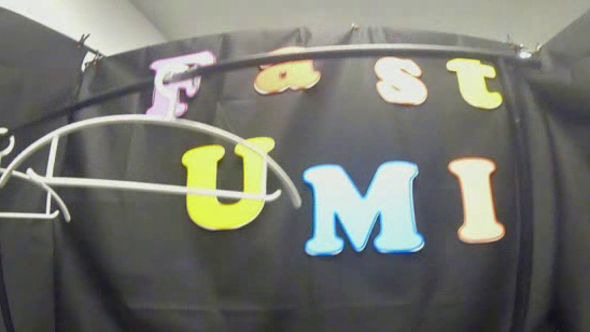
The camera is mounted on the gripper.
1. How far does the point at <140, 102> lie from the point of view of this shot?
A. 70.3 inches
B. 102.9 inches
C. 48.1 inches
C. 48.1 inches
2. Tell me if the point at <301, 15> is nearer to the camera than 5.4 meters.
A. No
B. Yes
B. Yes
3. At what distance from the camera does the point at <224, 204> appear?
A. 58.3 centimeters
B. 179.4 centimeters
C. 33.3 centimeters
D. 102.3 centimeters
D. 102.3 centimeters
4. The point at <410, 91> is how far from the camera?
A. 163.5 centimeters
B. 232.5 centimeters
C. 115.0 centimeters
C. 115.0 centimeters
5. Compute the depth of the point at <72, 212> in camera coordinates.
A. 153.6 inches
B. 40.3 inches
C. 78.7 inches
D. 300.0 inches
B. 40.3 inches
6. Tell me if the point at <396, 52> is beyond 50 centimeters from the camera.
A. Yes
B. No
B. No
